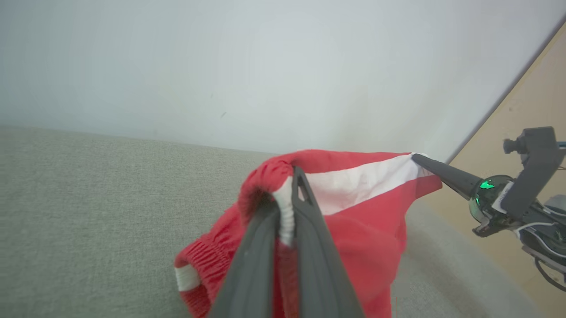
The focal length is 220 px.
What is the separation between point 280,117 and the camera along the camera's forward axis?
1.759 ft

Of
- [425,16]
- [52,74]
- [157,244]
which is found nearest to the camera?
[157,244]

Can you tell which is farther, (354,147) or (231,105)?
(354,147)

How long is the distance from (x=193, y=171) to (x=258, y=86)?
0.277 meters

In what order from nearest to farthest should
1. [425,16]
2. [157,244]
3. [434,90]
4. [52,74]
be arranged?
[157,244]
[52,74]
[425,16]
[434,90]

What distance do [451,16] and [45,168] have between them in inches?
36.60

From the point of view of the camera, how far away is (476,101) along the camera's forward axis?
3.028 feet

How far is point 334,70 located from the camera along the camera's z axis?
1.747 ft

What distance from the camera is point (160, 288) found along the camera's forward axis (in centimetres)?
14.4

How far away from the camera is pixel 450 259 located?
38.2 centimetres

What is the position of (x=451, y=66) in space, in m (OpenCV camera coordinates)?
(0.590, -0.356, 0.717)

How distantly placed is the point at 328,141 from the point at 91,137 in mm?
556

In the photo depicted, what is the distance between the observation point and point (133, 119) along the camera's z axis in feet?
1.292

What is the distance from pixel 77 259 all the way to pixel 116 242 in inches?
0.98

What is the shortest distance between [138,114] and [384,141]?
0.760 metres

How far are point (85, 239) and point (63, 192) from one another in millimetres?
54

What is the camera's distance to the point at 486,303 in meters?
0.317

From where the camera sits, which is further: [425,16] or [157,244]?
[425,16]

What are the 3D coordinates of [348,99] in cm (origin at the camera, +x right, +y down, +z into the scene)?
(18.9, -19.6, 60.5)

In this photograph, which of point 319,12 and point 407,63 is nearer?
point 319,12

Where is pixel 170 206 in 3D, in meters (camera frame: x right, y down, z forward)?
(-0.107, 0.037, 0.206)

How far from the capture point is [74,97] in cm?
33.5

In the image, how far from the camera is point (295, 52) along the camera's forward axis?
0.462 m
